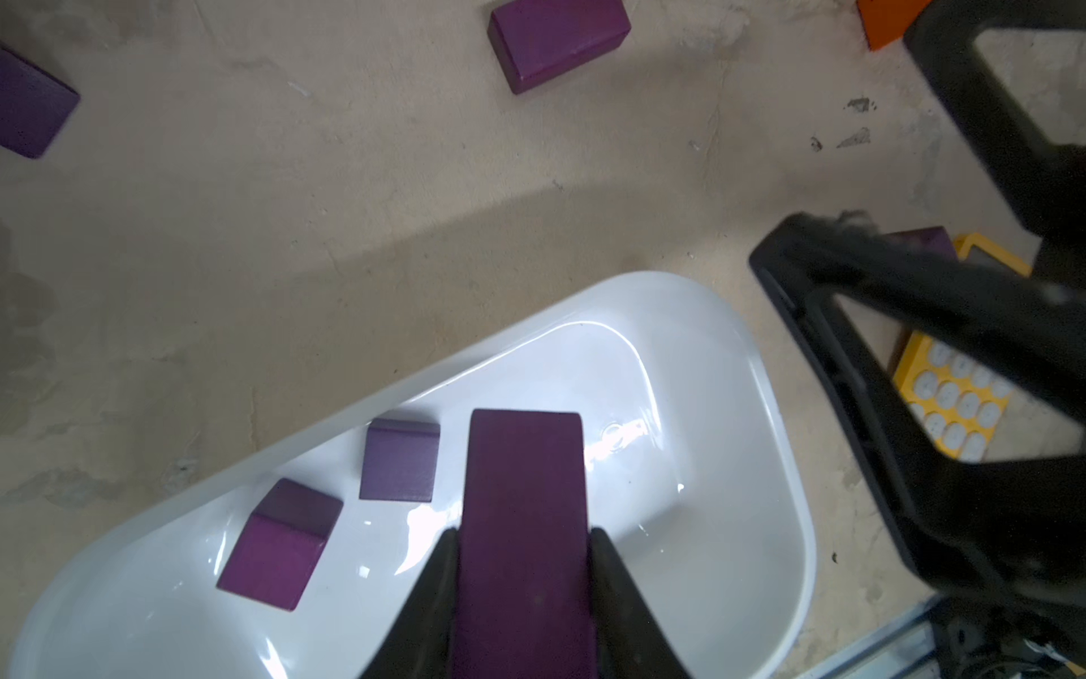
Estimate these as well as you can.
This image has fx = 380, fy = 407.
Input: If this picture were rotated 90 degrees counterclockwise, which of the purple brick at [401, 444] or the purple bar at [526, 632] would be further left?
Output: The purple brick
Input: Would a student be correct in claiming the camera is closer to the purple bar than to the purple brick at [401, 444]?
Output: Yes
